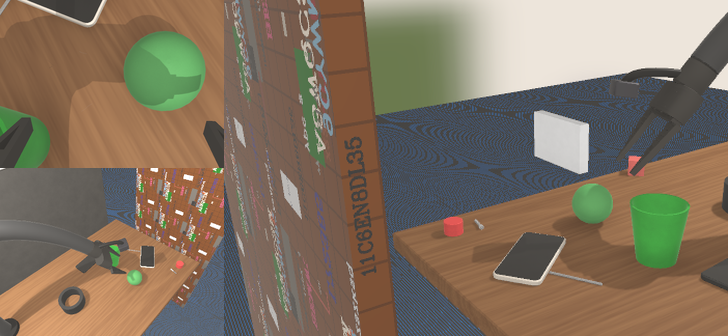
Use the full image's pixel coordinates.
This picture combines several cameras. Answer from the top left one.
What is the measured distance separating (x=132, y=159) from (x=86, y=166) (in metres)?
0.04

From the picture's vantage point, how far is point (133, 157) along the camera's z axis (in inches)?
8.05

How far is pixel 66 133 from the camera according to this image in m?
0.21

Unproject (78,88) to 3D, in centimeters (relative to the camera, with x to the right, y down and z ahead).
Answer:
(-3.4, 0.5, 22.1)

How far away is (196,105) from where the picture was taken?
20.5cm

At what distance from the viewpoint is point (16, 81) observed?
0.23 metres

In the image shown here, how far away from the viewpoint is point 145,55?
0.506ft

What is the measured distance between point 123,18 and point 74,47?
6.0 centimetres

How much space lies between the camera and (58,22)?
234mm

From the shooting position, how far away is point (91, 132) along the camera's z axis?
21.2cm

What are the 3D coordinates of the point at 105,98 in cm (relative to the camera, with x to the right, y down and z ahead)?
(-0.6, 1.5, 21.6)

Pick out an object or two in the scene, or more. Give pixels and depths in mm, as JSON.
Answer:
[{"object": "cup", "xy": [5, 121], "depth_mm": 138}, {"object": "ball", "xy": [164, 71], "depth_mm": 147}]

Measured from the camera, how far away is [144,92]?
0.16 metres

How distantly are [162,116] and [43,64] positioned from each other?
0.441 feet

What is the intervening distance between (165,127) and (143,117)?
0.073 feet
